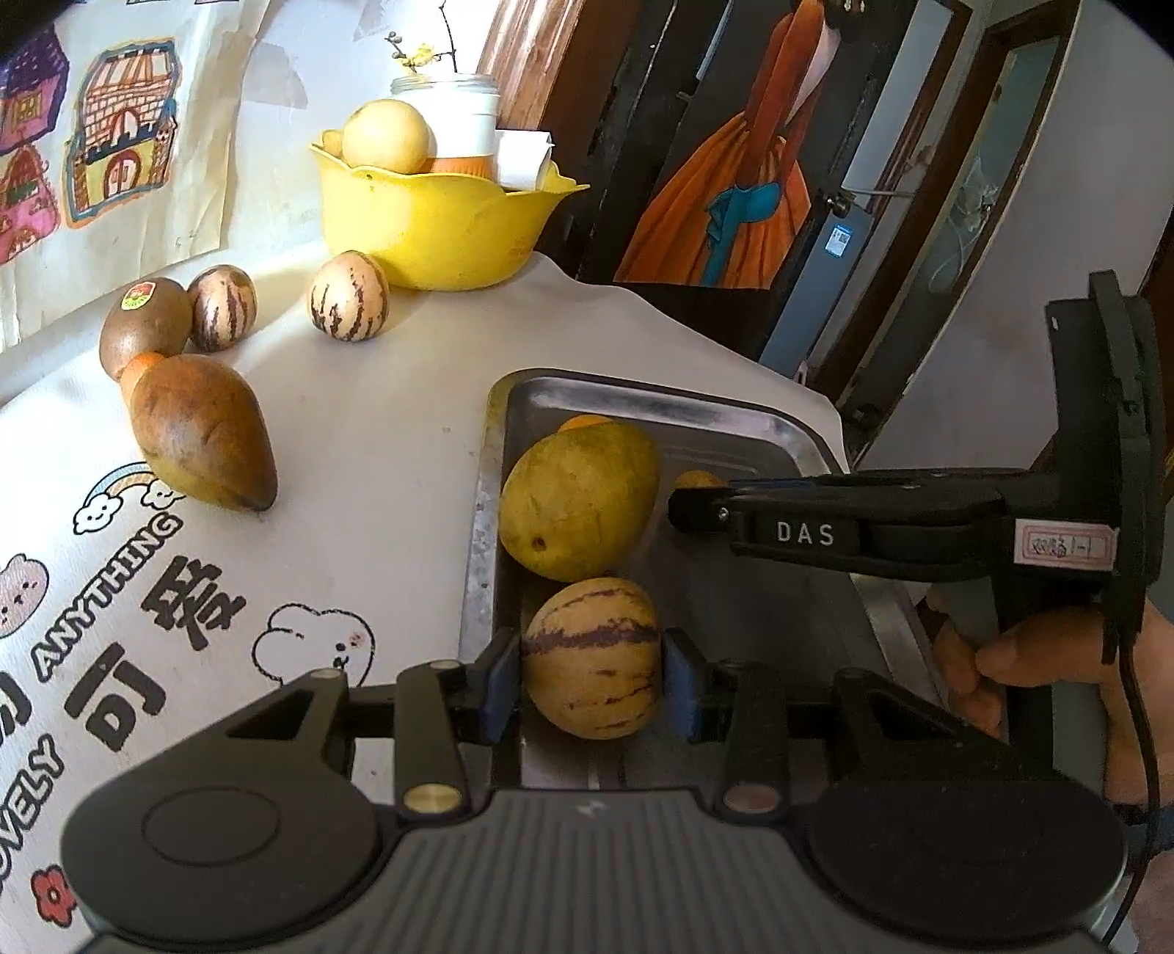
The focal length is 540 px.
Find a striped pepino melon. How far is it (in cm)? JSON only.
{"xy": [591, 654], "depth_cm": 12.9}
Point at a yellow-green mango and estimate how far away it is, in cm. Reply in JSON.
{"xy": [579, 501], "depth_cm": 18.4}
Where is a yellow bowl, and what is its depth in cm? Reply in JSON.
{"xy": [434, 219], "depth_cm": 29.8}
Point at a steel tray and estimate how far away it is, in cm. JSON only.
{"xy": [660, 410], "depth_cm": 31.7}
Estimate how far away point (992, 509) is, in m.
0.11
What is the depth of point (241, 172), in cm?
27.1
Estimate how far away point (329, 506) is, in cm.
20.1
